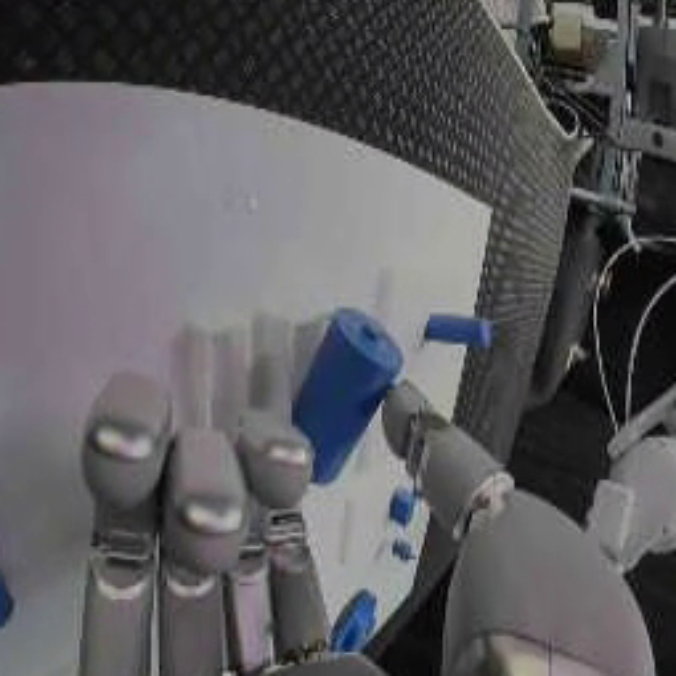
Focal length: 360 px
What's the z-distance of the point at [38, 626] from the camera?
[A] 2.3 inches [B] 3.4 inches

[B]

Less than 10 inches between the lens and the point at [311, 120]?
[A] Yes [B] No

[A]

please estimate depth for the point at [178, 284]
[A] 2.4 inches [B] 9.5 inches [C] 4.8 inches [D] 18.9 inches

[C]

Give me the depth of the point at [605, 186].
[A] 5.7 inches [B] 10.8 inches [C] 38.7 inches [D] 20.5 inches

[C]

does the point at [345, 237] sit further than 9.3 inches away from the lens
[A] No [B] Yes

[A]

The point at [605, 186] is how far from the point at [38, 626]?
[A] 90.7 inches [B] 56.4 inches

[B]

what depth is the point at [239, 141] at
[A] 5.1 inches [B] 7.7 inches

[A]

